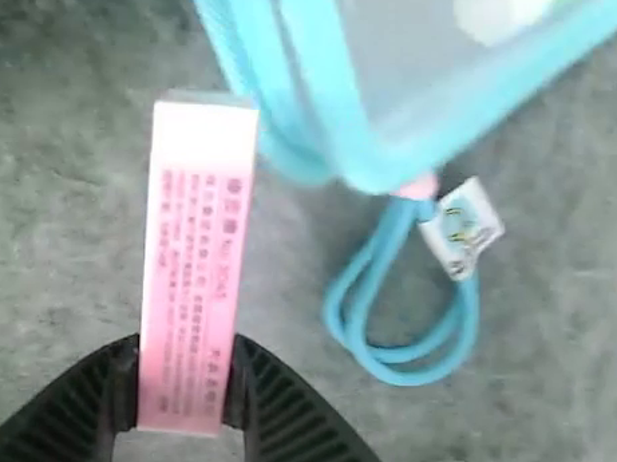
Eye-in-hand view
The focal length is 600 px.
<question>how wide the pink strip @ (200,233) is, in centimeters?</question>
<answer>1.8 cm</answer>
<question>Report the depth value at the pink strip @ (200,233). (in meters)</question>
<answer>0.110 m</answer>
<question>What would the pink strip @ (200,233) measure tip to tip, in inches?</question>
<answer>2.7 in</answer>
